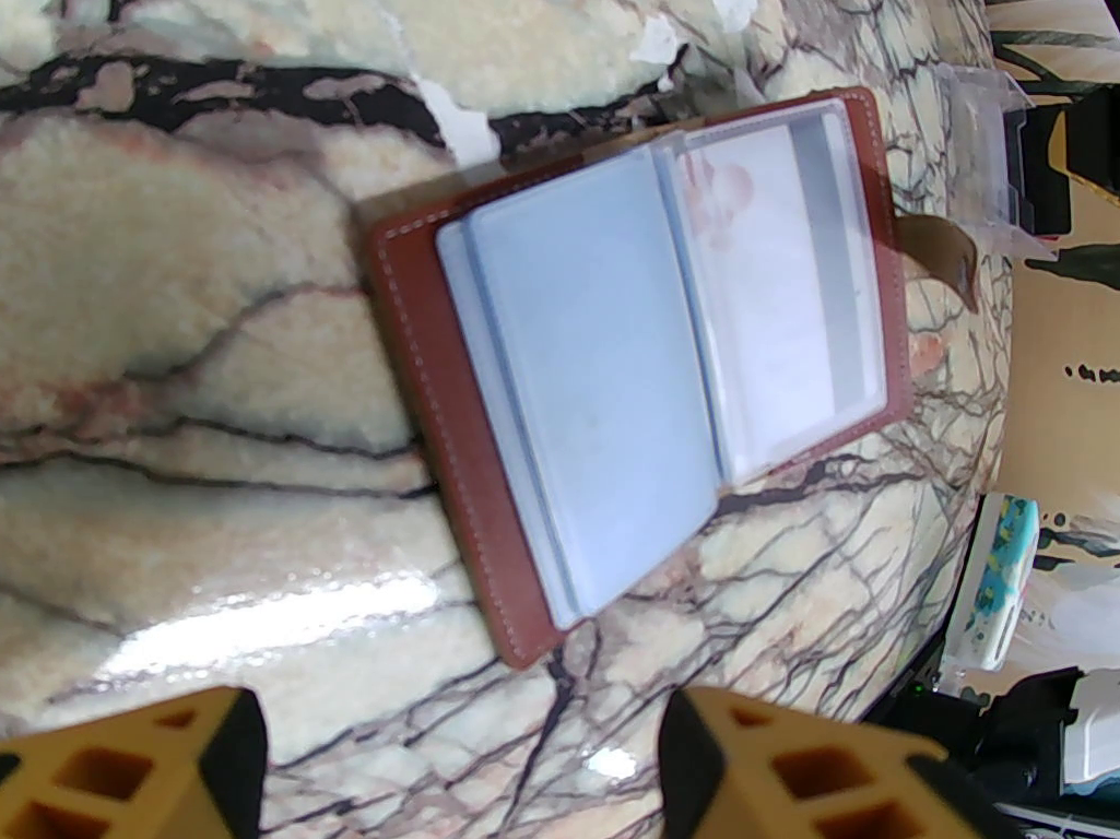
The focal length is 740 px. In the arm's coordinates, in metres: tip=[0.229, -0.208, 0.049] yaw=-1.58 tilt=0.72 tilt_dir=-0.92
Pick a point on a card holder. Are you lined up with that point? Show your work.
Card holder: pixel (436, 394)
Going straight down, the gripper lands at: (290, 601)
Gap right in the picture ≈ 0.027 m
Gap up in the picture ≈ 0.037 m
Picture right, in the arm's axes = (cos(yaw), sin(yaw)) = (cos(-1.58), sin(-1.58)) = (-0.009, -1.000)
Picture up, in the arm's axes = (-sin(yaw), cos(yaw)) = (1.000, -0.009)
Move = gap right × picture right + gap up × picture up = 0.027 × (-0.009, -1.000) + 0.037 × (1.000, -0.009) = (0.037, -0.027) m
Target = tip + move = (0.229, -0.208) + (0.037, -0.027) = (0.266, -0.235) m
Distance to move = √(0.037² + (-0.027)²) = 0.046 m
Lined up (within 0.02 m)? 0.046 ≥ 0.02, so no
